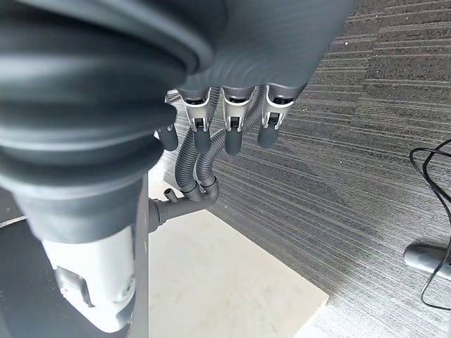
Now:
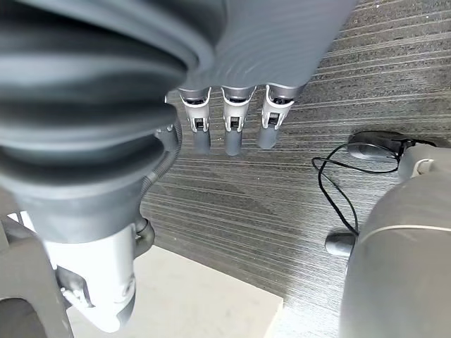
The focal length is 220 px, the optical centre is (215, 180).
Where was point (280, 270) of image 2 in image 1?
[335, 266]
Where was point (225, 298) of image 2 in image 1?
[266, 276]
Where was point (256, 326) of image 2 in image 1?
[296, 312]
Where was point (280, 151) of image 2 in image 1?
[381, 135]
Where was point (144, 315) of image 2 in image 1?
[187, 266]
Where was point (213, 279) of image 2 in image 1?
[256, 255]
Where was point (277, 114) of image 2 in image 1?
on the gripper
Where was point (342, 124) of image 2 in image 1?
out of view
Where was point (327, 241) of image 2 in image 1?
[407, 251]
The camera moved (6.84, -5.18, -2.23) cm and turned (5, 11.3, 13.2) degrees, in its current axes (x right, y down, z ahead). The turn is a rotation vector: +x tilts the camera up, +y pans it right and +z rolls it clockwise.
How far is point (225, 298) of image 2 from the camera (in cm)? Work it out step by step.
Same point in image 1: (266, 276)
Lens distortion: small
With the camera's turn undone = (266, 276) rotated by (-5, -11.3, -13.2) degrees = (246, 286)
Shift in x = 246 - 225 = 21 px
Pixels from centre = 246 - 215 = 31 px
Depth = (focal length * move right - pixels from centre * move ahead) / shift = (220 * 6.84 - 31 * (-2.23)) / 21 = (1504.8 - (-69.13)) / 21 = 1573.93 / 21 = 74.9 cm
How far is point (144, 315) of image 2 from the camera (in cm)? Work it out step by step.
Same point in image 1: (187, 266)
Lens distortion: small
With the camera's turn undone = (187, 266) rotated by (-5, -11.3, -13.2) degrees = (164, 302)
Shift in x = 164 - 144 = 20 px
Pixels from centre = 164 - 215 = -51 px
Depth = (focal length * move right - pixels from centre * move ahead) / shift = (220 * 6.84 - (-51) * (-2.23)) / 20 = (1504.8 - 113.73) / 20 = 1391.07 / 20 = 69.6 cm
